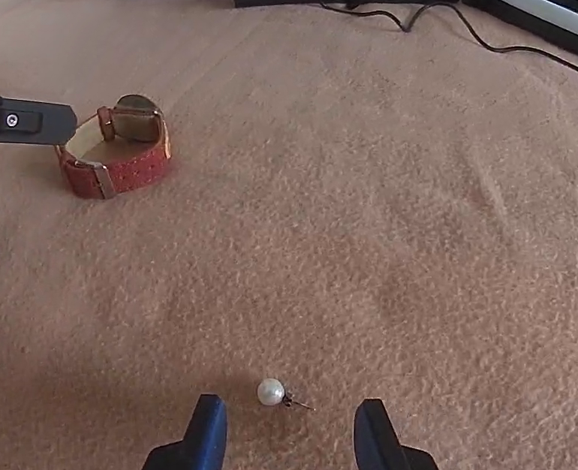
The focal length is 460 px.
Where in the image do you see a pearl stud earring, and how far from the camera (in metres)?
(272, 392), 0.136 metres

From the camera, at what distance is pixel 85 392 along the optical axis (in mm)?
140

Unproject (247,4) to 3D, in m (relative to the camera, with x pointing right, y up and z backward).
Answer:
(-0.035, 0.202, -0.368)

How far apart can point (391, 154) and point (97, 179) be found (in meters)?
0.139

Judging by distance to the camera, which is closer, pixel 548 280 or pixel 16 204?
pixel 548 280

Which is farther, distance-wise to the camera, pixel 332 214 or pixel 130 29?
pixel 130 29

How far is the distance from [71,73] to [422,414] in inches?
12.76

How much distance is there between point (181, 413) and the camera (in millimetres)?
135

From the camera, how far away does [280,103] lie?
25.4cm

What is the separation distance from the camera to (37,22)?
0.415 meters

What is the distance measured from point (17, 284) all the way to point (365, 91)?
0.695 feet

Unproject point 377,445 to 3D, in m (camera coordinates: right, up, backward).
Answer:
(0.019, -0.043, -0.087)

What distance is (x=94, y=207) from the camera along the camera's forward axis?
201 mm

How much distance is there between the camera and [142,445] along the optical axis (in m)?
0.128

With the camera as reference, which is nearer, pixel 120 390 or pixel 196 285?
pixel 120 390

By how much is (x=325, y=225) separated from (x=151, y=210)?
0.250 feet

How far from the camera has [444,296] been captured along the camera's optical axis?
0.530ft

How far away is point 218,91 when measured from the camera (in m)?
0.266
